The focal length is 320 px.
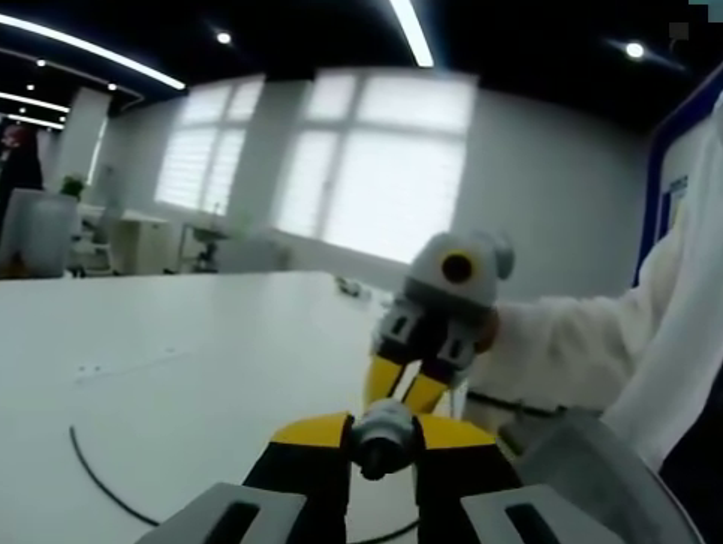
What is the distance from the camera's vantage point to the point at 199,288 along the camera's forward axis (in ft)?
3.60

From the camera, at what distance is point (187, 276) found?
121.0 cm

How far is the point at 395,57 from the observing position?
7.925ft

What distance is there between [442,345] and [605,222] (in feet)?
8.11

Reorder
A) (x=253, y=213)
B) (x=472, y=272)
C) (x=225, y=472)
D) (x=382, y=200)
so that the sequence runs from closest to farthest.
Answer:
1. (x=472, y=272)
2. (x=225, y=472)
3. (x=382, y=200)
4. (x=253, y=213)

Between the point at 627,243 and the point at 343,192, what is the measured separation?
2413mm

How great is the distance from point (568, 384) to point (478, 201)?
2179mm

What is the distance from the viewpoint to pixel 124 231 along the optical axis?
2.45 meters

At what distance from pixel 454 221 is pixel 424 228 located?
0.797 ft

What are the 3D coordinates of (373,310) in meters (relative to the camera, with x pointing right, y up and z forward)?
(0.055, -0.181, 1.464)

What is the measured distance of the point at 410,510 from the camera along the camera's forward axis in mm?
330

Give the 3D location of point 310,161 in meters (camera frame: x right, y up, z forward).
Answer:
(-0.473, 1.011, 2.751)

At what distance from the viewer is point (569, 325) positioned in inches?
11.52

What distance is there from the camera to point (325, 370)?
724 millimetres

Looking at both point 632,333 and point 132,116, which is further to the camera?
point 132,116

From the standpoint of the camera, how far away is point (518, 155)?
6.962 feet

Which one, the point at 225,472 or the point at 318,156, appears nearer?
the point at 225,472

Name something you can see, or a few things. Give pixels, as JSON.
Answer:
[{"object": "cable gland", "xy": [385, 439]}]
